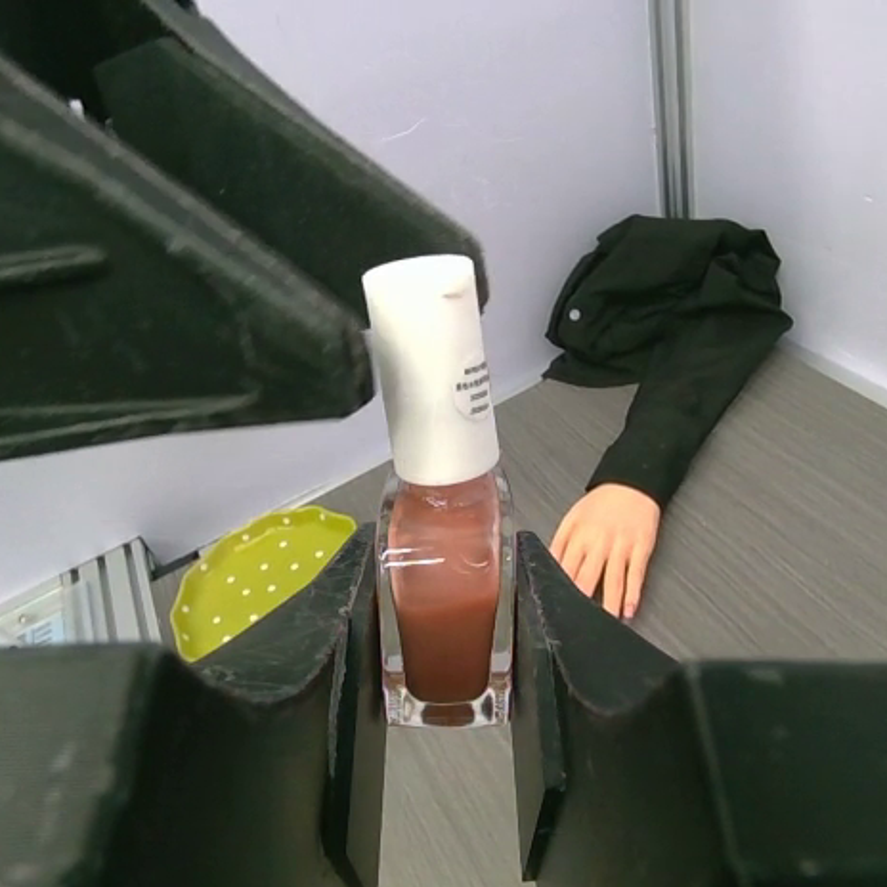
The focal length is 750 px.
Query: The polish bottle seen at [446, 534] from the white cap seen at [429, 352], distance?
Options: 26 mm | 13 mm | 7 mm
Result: 26 mm
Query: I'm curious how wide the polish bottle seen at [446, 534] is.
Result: 19 mm
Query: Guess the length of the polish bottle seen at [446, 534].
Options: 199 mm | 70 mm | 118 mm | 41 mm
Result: 70 mm
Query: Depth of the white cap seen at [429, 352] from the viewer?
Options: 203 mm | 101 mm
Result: 101 mm
